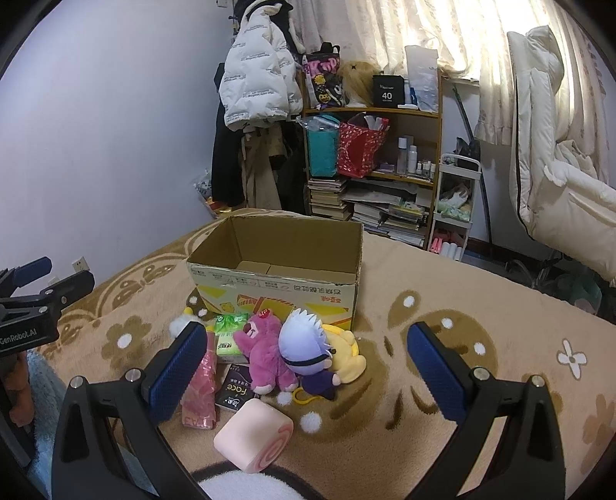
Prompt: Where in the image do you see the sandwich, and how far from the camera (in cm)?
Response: Sandwich not visible.

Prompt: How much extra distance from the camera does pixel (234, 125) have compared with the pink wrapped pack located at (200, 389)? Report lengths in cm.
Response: Approximately 68.8 cm.

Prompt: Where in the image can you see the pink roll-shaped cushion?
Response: (254, 439)

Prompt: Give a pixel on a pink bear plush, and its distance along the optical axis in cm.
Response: (266, 354), 26.1 cm

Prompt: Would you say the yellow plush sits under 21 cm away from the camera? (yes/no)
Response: No.

